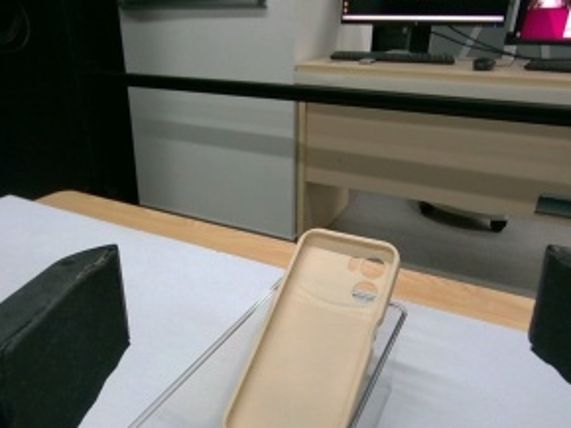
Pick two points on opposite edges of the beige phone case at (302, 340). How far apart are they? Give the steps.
Real size ≈ 7.8 cm
Endpoints: (265, 325), (365, 368)
Size in the image = √((365 - 265)² + (368 - 325)²) = 109 px
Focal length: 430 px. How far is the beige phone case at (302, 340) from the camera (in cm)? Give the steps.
Depth = focal length · real size / size in the image = 430 · 7.8 / 109 = 30.8 cm
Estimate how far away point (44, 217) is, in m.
0.61
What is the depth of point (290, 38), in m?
1.39
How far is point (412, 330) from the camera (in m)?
0.39
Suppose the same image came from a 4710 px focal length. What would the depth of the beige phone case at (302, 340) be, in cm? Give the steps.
Depth = focal length · real size / size in the image = 4710 · 7.8 / 109 = 337.0 cm
